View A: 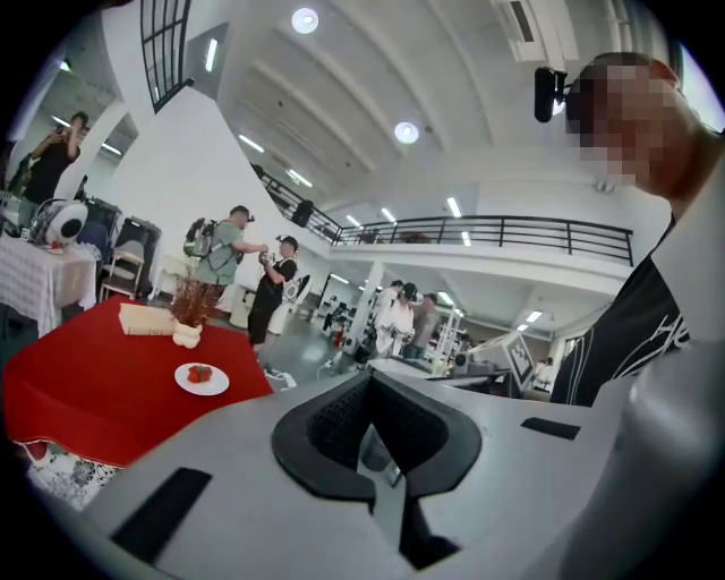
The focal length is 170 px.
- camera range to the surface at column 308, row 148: 439 cm
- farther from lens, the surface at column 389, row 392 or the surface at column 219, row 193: the surface at column 219, row 193
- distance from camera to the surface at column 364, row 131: 387 cm
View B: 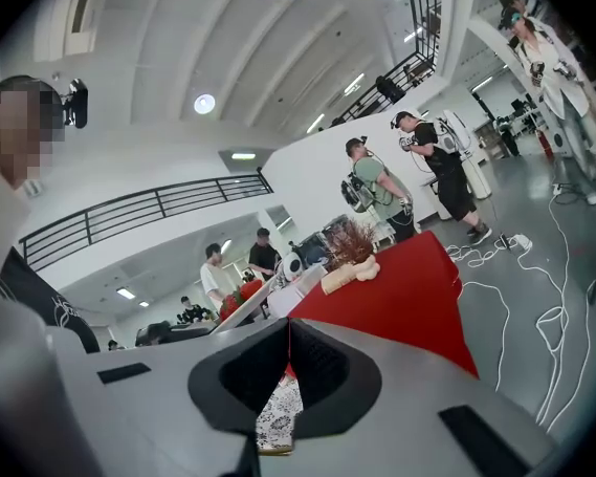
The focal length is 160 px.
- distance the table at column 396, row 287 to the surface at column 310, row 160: 365 cm
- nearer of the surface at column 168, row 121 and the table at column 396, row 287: the table at column 396, row 287
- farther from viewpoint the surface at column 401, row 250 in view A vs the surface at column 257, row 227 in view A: the surface at column 401, row 250 in view A
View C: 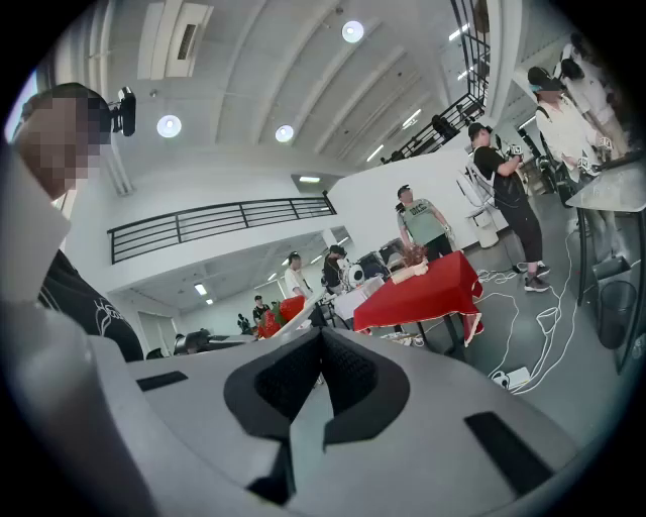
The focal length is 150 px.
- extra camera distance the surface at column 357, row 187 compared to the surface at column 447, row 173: 168 cm
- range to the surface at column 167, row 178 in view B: 274 cm
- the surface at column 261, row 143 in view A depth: 380 cm
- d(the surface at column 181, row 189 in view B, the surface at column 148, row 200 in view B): 76 cm
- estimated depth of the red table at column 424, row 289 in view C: 72 cm
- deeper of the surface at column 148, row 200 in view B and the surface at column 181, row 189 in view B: the surface at column 181, row 189 in view B
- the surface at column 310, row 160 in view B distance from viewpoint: 350 cm
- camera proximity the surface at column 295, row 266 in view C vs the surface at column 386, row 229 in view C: the surface at column 295, row 266 in view C
